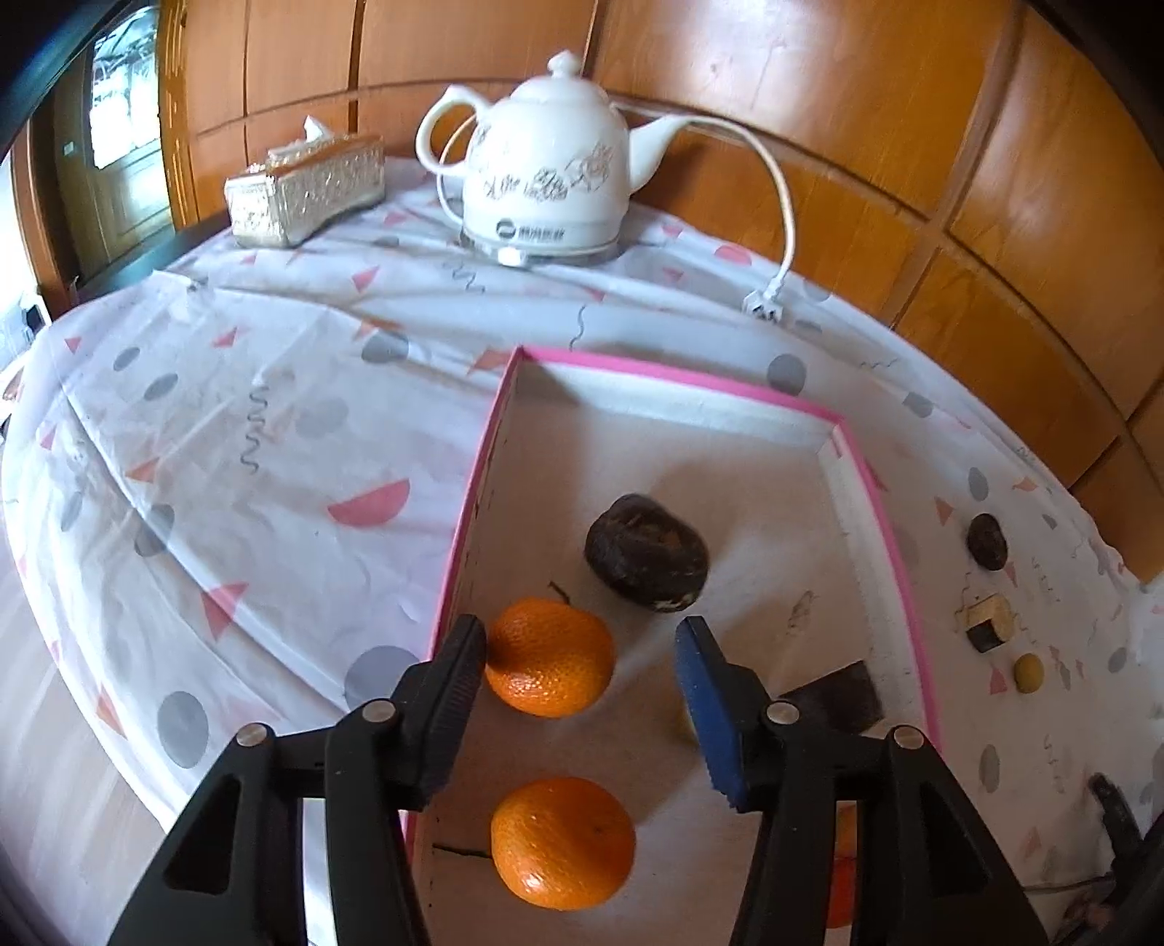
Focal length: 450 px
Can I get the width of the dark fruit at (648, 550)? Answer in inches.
around 1.8 in
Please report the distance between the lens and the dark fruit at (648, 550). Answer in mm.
around 149 mm
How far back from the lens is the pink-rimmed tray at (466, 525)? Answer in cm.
around 15.0 cm
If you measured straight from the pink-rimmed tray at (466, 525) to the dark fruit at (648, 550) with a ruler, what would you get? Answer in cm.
around 6.2 cm
